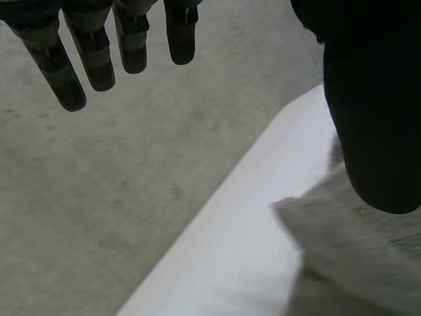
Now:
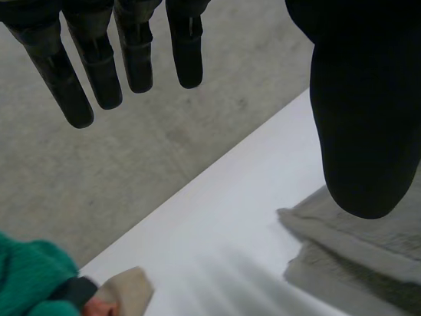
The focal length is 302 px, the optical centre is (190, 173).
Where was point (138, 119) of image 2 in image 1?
[62, 233]
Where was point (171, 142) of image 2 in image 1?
[105, 250]
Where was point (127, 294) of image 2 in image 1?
out of view
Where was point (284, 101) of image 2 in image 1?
[219, 180]
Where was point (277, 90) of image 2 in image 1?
[209, 171]
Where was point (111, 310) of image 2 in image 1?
out of view
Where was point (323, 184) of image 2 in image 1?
[271, 288]
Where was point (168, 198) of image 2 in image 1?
out of view
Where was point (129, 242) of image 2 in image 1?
out of view
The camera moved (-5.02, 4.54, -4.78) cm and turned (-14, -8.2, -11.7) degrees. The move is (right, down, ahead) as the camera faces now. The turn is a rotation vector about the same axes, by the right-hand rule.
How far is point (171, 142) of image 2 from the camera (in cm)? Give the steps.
In image 1: (105, 250)
Lens distortion: small
Without the rotation = (105, 250) rotated by (14, 8.2, 11.7) degrees = (146, 160)
Disparity in x = 146 - 171 = -25 px
Pixels from centre = 146 - 190 = -44 px
Depth = (focal length · move right - pixels from centre · move ahead) / disparity = (302 · (-5.02) - (-44) · (-4.78)) / (-25) = (-1516.04 - 210.32) / (-25) = -1726.36 / (-25) = 69.1 cm
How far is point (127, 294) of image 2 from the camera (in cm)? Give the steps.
In image 1: out of view, so can't triangulate
Depth by eye ≈ 34.9 cm
